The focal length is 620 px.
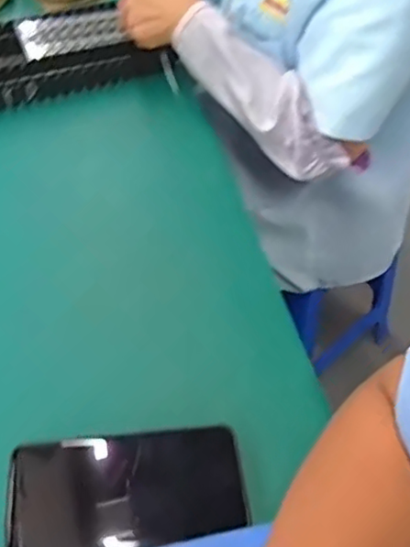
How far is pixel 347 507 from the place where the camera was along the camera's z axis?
0.369 meters

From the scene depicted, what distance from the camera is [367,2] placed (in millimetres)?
532

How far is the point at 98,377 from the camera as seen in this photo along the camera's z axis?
48.7 centimetres

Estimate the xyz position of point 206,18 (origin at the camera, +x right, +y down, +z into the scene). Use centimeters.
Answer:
(0.2, -27.2, 63.4)

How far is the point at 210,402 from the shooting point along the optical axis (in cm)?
49.6

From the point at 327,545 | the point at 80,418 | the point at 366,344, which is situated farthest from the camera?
the point at 366,344

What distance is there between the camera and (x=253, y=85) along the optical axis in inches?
24.86

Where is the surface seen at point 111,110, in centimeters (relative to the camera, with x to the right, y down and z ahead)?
(-10.9, -18.9, 69.5)

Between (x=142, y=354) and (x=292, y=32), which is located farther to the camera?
(x=292, y=32)

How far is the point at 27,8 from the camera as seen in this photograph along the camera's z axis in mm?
827

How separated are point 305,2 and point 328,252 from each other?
37.5 centimetres

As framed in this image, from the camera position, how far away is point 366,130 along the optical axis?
0.598 m

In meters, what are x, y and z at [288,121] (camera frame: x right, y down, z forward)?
(0.086, -0.156, 0.623)

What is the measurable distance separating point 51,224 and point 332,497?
1.090 feet

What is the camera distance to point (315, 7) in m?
0.565

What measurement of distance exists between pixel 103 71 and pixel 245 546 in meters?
0.531

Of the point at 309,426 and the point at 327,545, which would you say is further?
the point at 309,426

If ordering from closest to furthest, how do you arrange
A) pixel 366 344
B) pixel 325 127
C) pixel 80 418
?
pixel 80 418 < pixel 325 127 < pixel 366 344

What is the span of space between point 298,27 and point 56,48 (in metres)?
0.301

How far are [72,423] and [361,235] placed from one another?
1.734ft

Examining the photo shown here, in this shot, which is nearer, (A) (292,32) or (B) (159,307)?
(B) (159,307)

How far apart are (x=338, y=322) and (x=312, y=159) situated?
2.234 ft

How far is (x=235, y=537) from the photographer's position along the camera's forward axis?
0.427 metres
